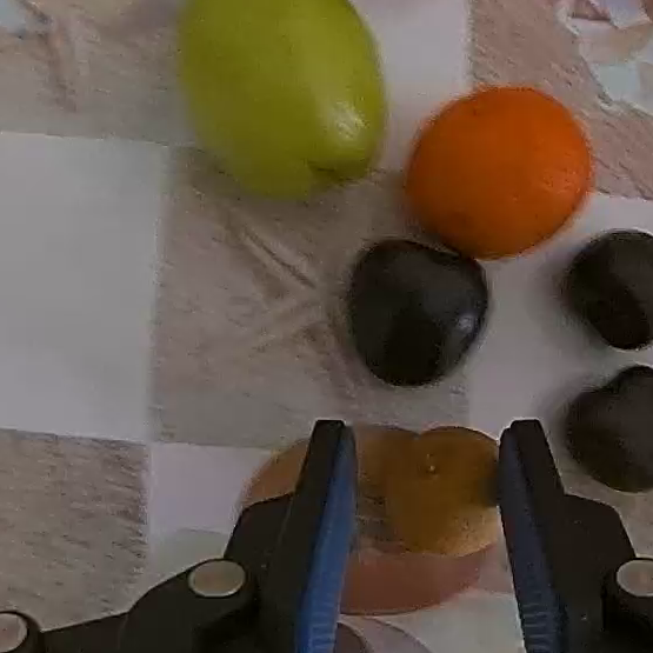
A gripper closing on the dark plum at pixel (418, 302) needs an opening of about 0.025 meters.
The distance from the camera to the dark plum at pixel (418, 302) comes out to 0.132 meters.
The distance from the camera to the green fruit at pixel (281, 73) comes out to 0.120 meters.
